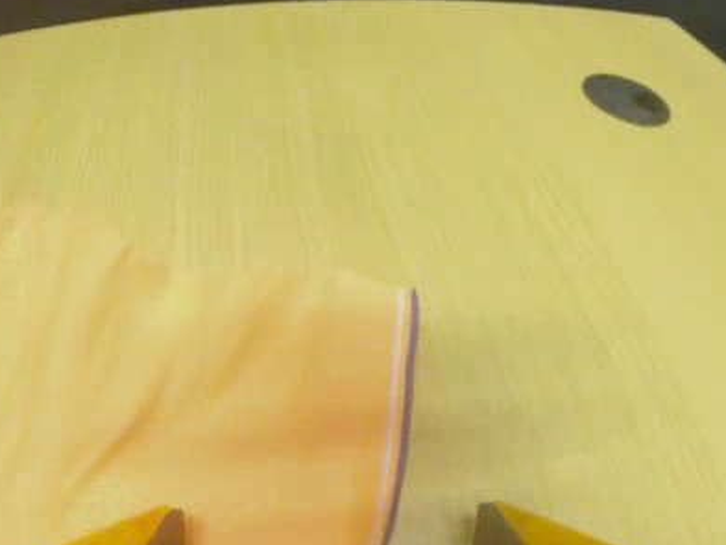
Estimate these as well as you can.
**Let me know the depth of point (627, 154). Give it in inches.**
11.1 inches from the camera.

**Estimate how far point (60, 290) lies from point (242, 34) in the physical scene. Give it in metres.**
It's about 0.244 metres.

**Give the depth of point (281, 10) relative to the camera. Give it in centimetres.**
Its depth is about 38.1 centimetres.

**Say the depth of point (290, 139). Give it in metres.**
Depth: 0.272 metres.

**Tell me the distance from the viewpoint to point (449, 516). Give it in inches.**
The camera is 5.9 inches from point (449, 516).

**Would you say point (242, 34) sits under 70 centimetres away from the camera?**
yes

